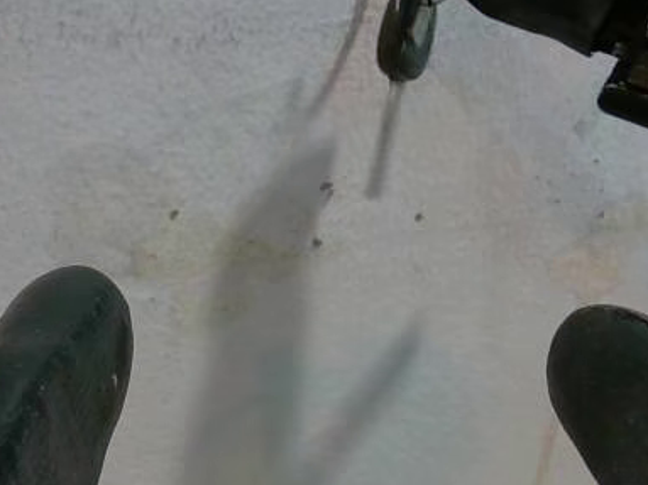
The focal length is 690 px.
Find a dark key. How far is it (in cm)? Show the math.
Location: (405, 34)
Edge pixels: (380, 25), (433, 39)
Size in the image = √((433 − 380)² + (39 − 25)²) = 55 px
Physical size ≈ 2.1 cm
Depth = focal length × physical size ÷ size in the image = 690 × 2.1 ÷ 55 = 26.3 cm
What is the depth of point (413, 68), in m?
0.27
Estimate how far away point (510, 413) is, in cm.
40.5
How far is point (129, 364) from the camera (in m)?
0.10
